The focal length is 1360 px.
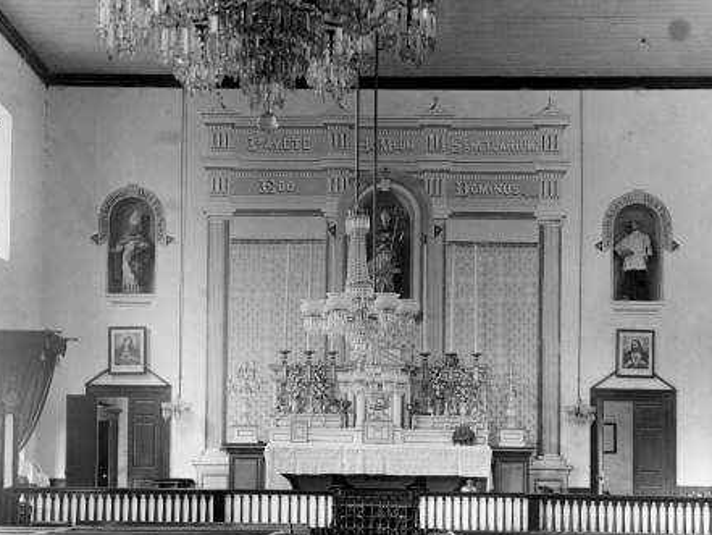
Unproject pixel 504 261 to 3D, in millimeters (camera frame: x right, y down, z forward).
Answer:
(2081, -90, 19064)

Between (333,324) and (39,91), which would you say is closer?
(333,324)

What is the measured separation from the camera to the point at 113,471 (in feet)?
62.1

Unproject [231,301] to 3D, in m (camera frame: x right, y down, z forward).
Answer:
(-1.74, 0.47, 18.99)

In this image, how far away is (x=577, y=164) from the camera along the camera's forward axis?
19.2 m

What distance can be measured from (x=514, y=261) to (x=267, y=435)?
4205 mm

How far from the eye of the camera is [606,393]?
737 inches

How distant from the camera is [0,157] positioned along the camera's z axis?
1747 centimetres

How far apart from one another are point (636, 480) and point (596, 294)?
2.60 meters

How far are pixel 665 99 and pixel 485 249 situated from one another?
3360mm

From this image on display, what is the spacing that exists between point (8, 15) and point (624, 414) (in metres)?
12.8

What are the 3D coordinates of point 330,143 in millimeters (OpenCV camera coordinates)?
(-366, -1760, 19248)

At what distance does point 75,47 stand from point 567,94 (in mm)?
6919

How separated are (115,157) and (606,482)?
9343 millimetres

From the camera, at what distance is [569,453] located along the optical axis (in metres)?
18.6

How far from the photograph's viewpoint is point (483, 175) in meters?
19.2

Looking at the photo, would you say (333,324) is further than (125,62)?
No

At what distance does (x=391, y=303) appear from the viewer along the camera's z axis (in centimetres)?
1494

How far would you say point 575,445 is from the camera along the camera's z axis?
18.6 meters

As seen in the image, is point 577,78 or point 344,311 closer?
point 344,311

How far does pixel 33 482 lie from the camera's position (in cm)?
1731
